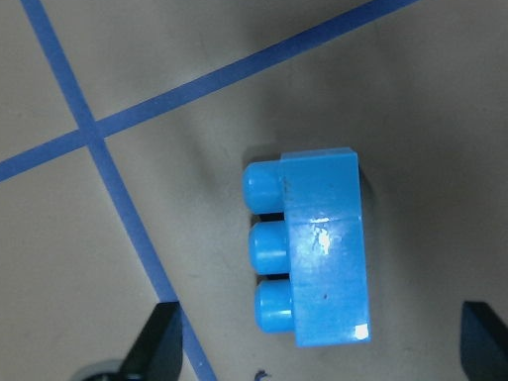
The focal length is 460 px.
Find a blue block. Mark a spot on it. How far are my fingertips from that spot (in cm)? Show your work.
Where the fingertips would meet: at (324, 309), depth ≈ 16.0 cm
Blue block: at (313, 246), depth ≈ 22.1 cm
Ahead = object depth − fingertip depth = 22.1 − 16.0 = 6.1 cm
Right of the fingertips ≈ -0.1 cm
Down from the fingertips ≈ -0.8 cm
Straight-line distance = √(ahead² + right² + down²) = √(6.1² + (-0.1)² + (-0.8)²) = 6.2 cm
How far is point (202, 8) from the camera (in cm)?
24.1
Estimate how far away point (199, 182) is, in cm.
25.0
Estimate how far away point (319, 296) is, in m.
0.22
